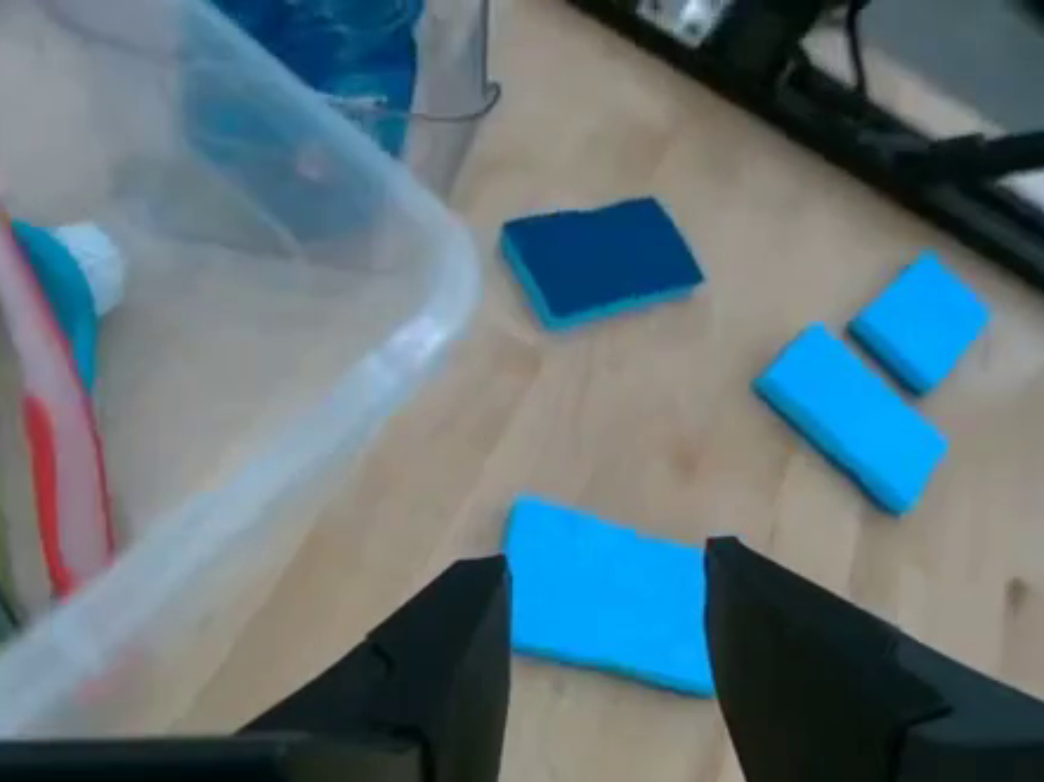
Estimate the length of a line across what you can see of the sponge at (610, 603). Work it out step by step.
Real size: about 6.2 cm
Edges: (594, 670), (629, 530)
Size in pixels = sqrt((629 - 594)^2 + (670 - 530)^2) = 144 px
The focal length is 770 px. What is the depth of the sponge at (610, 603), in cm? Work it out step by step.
Distance = focal length * real size / size in pixels = 770 * 6.2 / 144 = 33.2 cm
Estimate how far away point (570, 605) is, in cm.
31.1
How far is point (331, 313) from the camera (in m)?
0.36
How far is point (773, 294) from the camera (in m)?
0.46
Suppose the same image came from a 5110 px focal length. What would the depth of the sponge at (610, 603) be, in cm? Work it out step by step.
Distance = focal length * real size / size in pixels = 5110 * 6.2 / 144 = 220.0 cm
